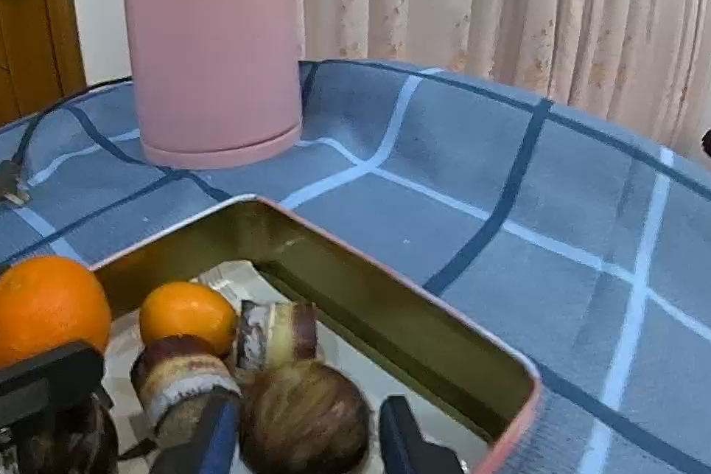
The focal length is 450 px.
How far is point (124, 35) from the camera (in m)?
0.837
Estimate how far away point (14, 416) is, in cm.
8.9
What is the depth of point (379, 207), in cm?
27.8
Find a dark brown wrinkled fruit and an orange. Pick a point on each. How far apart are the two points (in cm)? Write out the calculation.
Dark brown wrinkled fruit: at (306, 419), depth ≈ 10.9 cm
Orange: at (48, 302), depth ≈ 11.2 cm
Difference across the image ≈ 7.8 cm
Depth difference = 11.2 - 10.9 = 0.3 cm
Distance = sqrt(difference across the image^2 + depth difference^2) = sqrt(7.8^2 + 0.3^2) = 7.8 cm
